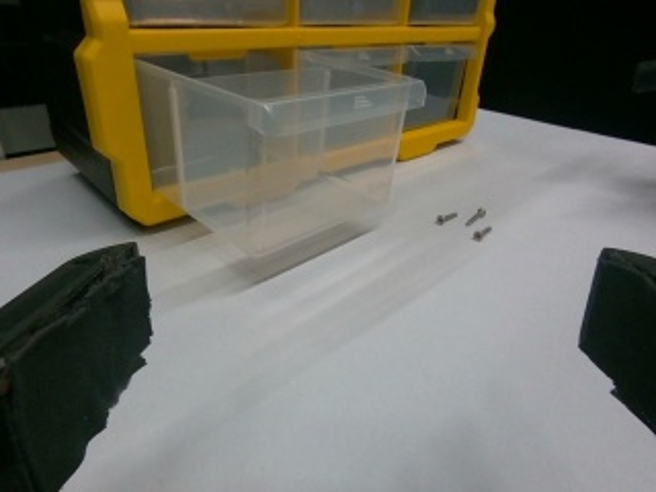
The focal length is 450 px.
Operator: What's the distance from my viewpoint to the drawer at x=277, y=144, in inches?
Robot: 7.9 inches
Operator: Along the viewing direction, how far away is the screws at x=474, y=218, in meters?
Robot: 0.327 meters
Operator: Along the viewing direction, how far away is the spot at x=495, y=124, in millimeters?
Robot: 588 millimeters
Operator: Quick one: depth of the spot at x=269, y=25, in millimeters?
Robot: 292 millimeters
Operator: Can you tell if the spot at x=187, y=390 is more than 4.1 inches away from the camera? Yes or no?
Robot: yes
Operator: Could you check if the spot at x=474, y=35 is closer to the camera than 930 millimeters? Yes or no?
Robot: yes
